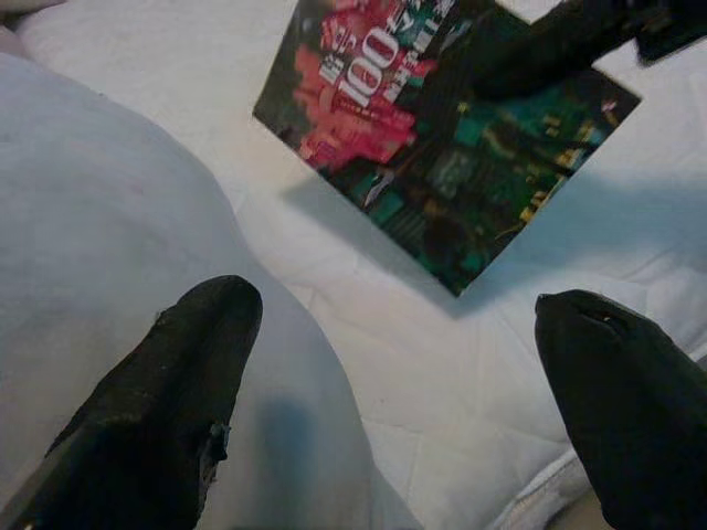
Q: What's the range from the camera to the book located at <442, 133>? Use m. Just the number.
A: 0.26
